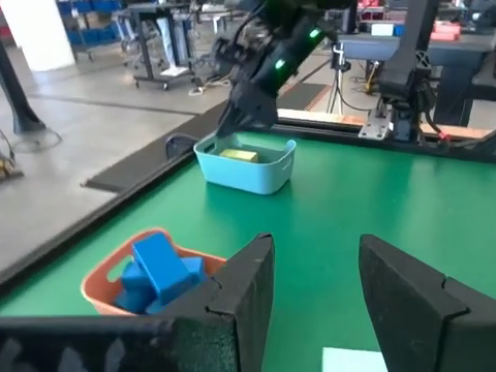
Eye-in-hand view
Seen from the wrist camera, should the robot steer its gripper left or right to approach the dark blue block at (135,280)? left
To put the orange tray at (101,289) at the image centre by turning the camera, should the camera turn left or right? left
